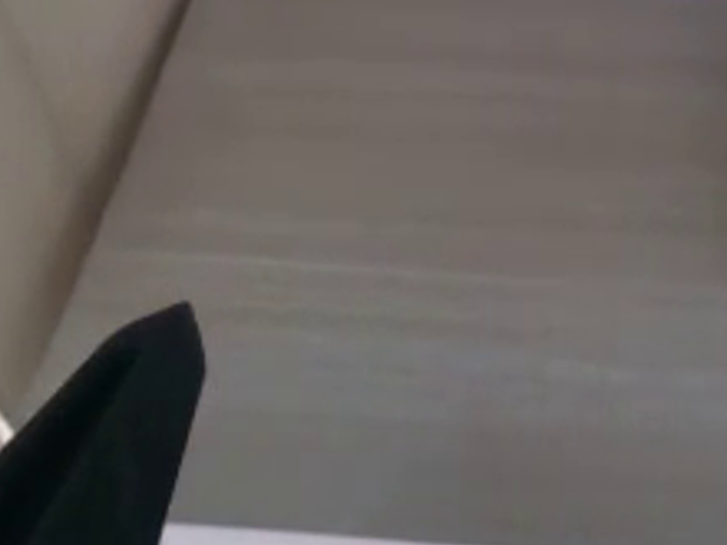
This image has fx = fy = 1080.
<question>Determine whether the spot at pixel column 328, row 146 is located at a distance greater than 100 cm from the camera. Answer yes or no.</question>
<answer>no</answer>
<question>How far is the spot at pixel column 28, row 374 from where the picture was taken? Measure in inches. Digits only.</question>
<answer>19.9</answer>
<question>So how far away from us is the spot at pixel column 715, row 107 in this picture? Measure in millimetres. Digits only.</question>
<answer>524</answer>
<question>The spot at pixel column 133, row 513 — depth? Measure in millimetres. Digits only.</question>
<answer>113</answer>
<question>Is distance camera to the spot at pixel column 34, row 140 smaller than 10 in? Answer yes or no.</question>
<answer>no</answer>
